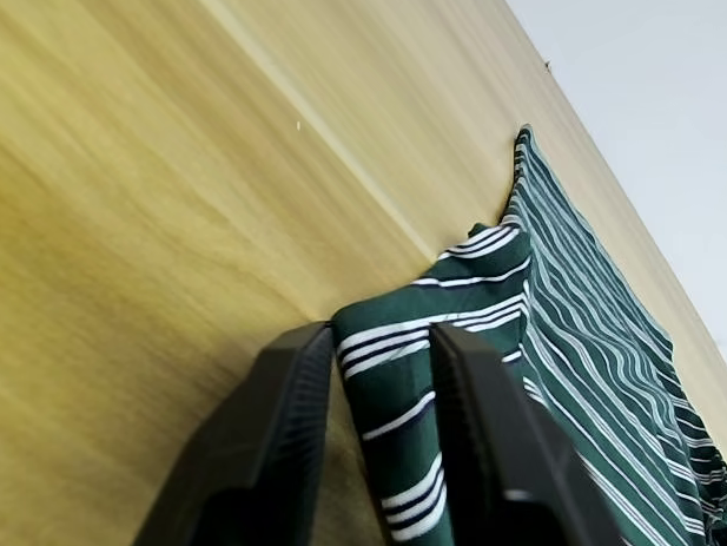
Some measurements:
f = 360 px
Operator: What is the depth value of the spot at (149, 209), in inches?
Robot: 3 in
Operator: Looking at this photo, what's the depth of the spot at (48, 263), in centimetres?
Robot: 7 cm
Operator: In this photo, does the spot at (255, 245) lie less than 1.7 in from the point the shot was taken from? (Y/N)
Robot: N
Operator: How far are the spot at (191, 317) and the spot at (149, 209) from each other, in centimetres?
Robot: 3 cm
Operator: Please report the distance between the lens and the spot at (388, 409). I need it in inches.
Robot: 4 in
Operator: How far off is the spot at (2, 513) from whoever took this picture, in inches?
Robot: 2 in
